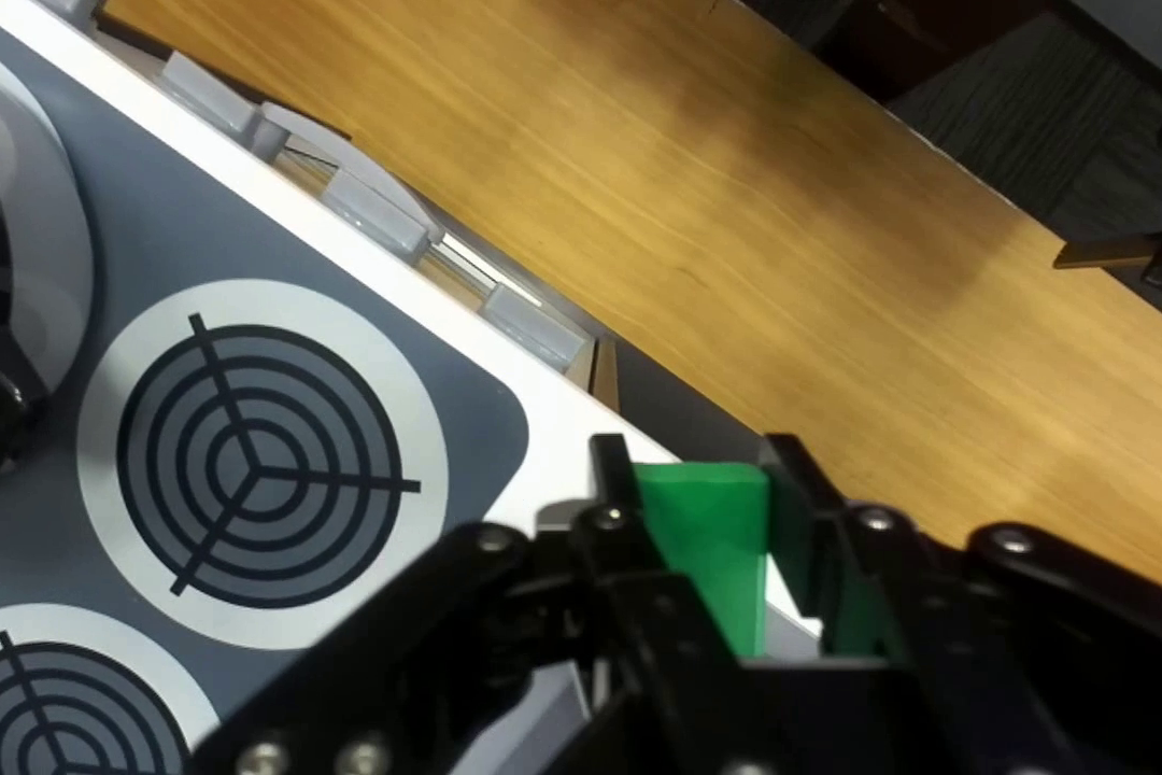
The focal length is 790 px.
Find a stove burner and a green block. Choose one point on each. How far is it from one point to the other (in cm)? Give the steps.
Stove burner: at (263, 482), depth ≈ 24.6 cm
Green block: at (703, 496), depth ≈ 16.0 cm
Gap in the image plane ≈ 12.1 cm
Depth gap = 24.6 − 16.0 = 8.6 cm
Distance = √(gap in the image plane² + depth gap²) = √(12.1² + 8.6²) = 14.8 cm
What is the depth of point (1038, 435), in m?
0.74
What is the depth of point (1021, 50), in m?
1.01
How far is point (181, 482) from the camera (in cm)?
24.8
